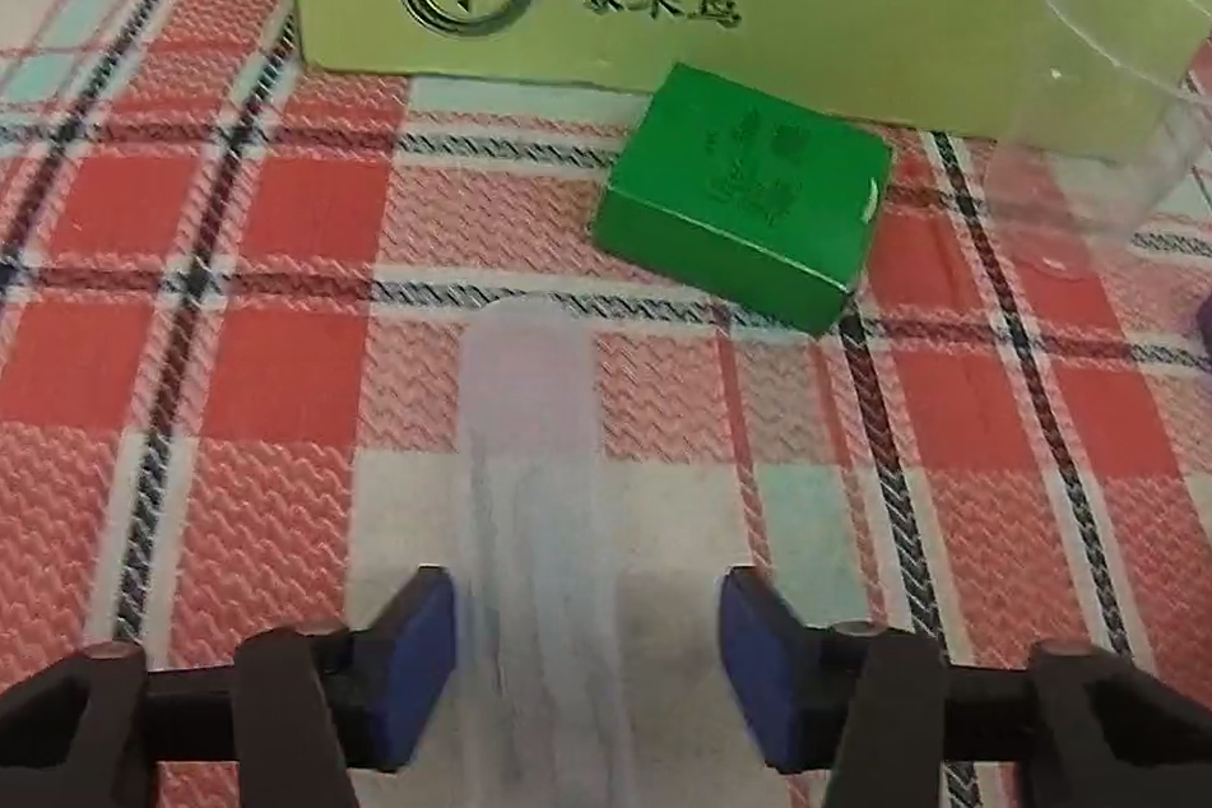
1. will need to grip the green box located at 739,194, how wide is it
0.062 m
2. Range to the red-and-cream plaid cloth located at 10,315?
0.189 m
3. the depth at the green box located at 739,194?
0.218 m
